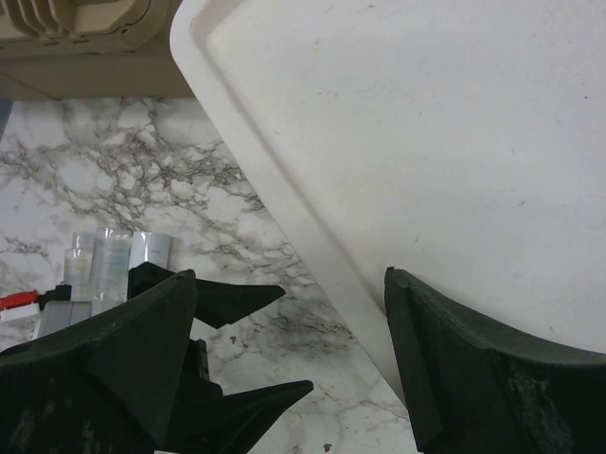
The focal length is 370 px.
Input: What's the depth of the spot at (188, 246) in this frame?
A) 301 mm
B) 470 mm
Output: B
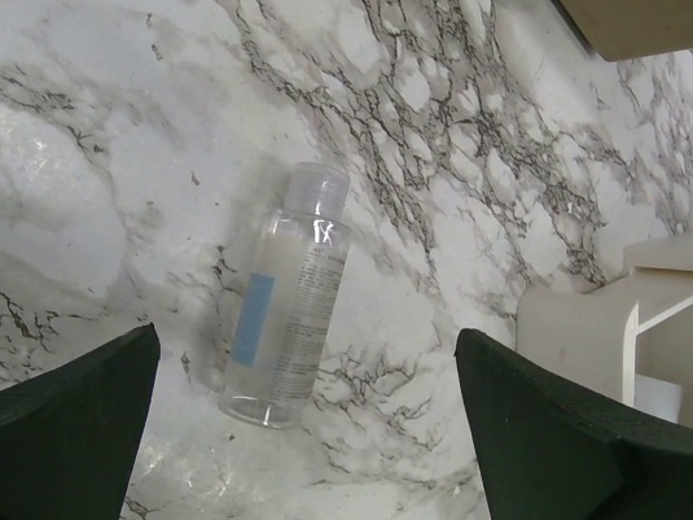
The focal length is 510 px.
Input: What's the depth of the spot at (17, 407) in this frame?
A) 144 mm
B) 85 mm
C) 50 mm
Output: B
